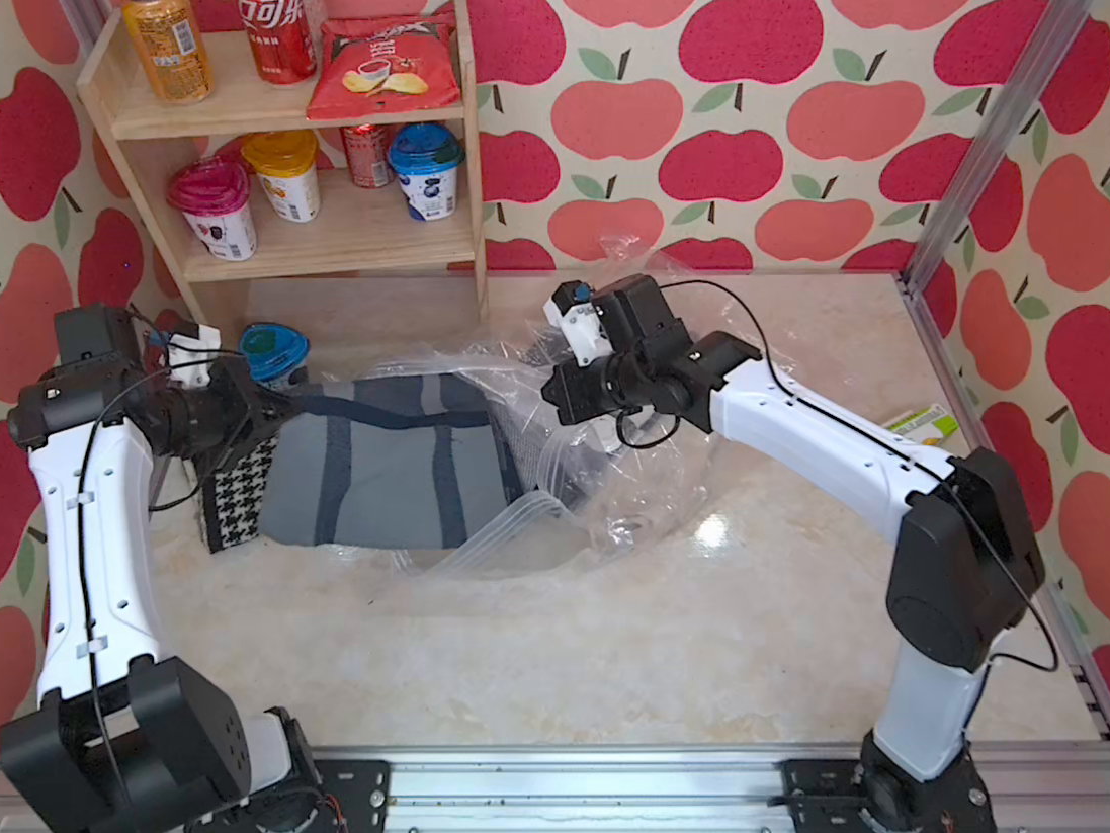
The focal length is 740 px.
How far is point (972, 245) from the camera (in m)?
1.12
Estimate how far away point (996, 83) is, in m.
1.01
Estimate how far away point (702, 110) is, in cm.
105.7
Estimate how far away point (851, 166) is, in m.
1.12
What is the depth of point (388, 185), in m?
1.04
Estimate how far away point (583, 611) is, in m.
0.88
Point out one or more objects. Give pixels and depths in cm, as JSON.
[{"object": "small red can", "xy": [364, 145], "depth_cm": 97.6}, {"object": "yellow lid cup", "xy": [285, 163], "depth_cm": 92.7}, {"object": "wooden two-tier shelf", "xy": [239, 183], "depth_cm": 89.8}, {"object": "pink lid cup", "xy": [215, 194], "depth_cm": 87.7}, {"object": "blue lid cup on shelf", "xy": [426, 157], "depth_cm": 93.9}, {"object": "red chips bag", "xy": [407, 60], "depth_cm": 78.8}]
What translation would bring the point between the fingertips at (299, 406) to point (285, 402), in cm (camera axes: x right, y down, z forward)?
-0.8, -0.5, -1.6
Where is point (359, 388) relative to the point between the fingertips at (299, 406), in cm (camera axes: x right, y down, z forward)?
5.2, -1.6, 4.8
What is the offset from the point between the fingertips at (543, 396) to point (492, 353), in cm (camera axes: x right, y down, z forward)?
-6.1, -5.0, 1.4
